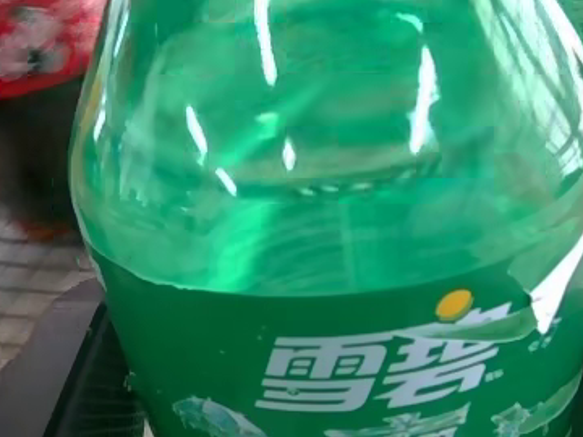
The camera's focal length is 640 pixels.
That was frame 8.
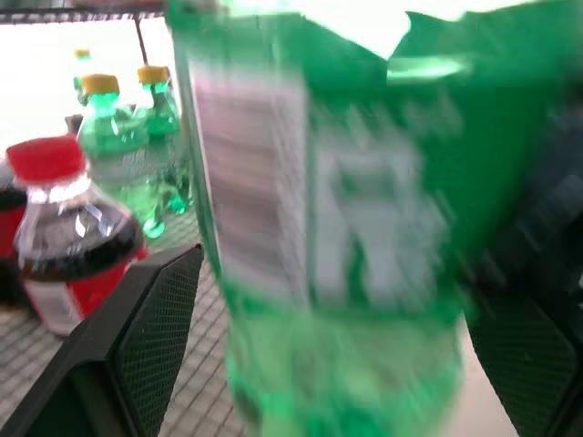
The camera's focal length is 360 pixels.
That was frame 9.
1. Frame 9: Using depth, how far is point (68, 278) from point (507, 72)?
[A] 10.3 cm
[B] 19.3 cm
B
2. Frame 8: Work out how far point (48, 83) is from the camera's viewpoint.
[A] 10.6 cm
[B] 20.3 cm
B
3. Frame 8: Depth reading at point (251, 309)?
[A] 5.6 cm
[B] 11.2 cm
A
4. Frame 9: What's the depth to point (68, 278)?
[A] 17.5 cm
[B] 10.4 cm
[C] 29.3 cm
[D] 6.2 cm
A
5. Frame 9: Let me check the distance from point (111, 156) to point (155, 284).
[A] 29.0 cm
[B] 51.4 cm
A
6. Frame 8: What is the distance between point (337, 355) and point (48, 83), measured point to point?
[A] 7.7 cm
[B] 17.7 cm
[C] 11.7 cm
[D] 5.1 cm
B
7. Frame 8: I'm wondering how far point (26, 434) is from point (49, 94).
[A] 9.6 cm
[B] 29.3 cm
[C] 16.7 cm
C
